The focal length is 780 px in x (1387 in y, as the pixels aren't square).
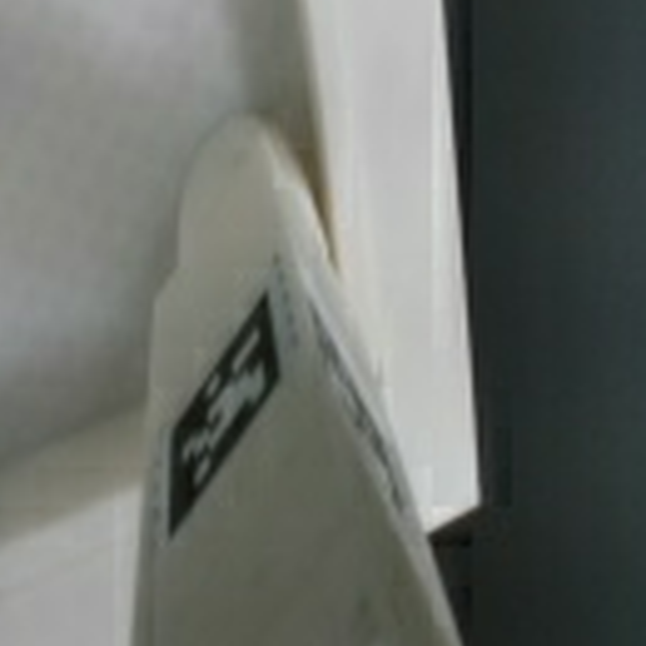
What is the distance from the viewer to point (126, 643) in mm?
185

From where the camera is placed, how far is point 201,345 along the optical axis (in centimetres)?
13.4

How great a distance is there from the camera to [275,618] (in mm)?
79

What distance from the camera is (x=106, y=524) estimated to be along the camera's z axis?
18.0 centimetres

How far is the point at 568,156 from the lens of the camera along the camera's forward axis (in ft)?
0.69

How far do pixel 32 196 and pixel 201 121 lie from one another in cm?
4.2

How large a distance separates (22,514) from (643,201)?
16.7 centimetres

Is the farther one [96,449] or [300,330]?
[96,449]

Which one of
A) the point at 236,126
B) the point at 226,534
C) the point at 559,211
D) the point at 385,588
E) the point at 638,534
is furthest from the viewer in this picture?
the point at 638,534

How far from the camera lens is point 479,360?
0.22 meters

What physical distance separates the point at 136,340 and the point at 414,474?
7.3 centimetres

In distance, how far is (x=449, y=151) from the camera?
0.17 m

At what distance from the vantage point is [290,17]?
7.41 inches

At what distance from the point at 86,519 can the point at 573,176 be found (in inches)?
5.26

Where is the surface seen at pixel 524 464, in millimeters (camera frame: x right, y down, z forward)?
(57, 23, 228)

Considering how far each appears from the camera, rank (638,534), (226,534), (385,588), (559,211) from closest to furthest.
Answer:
1. (385,588)
2. (226,534)
3. (559,211)
4. (638,534)

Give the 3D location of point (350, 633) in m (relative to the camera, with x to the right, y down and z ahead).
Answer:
(0.002, 0.016, 0.070)

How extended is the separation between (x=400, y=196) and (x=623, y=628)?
127 mm

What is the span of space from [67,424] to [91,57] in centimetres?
5.5

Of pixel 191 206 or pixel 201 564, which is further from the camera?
pixel 191 206

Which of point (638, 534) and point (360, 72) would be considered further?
point (638, 534)

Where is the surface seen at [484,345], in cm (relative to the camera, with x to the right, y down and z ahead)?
(4.4, 0.3, 21.7)

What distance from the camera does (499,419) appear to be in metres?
0.22
